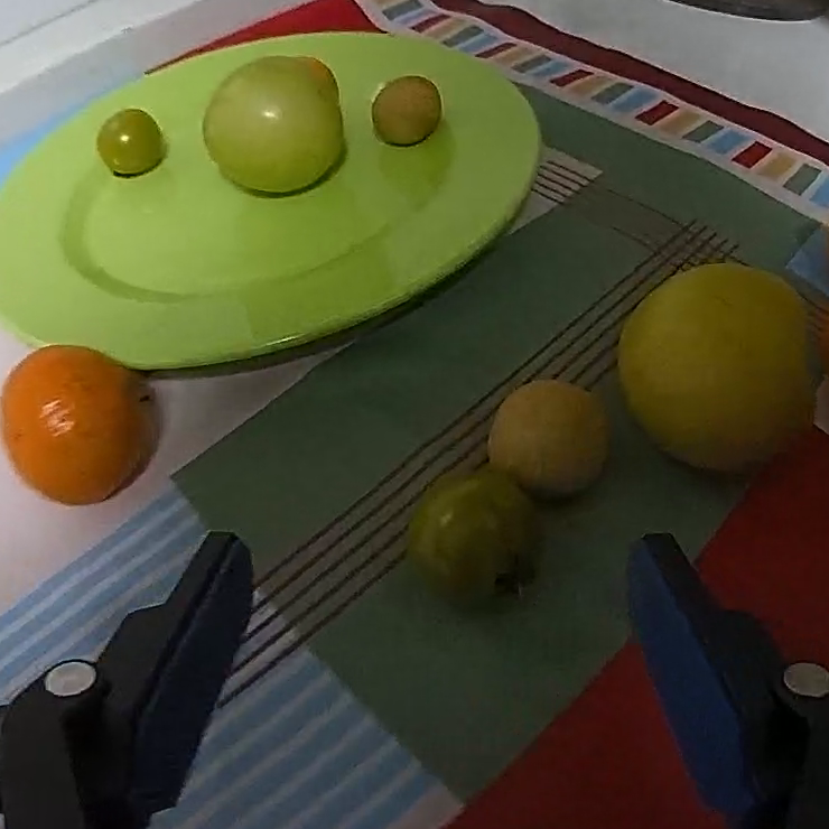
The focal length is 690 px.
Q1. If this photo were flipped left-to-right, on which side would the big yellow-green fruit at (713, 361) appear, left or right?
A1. left

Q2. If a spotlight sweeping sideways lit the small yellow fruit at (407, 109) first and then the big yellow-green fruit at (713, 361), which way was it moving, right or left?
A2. right

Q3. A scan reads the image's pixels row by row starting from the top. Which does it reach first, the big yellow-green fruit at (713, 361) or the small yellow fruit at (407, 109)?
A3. the small yellow fruit

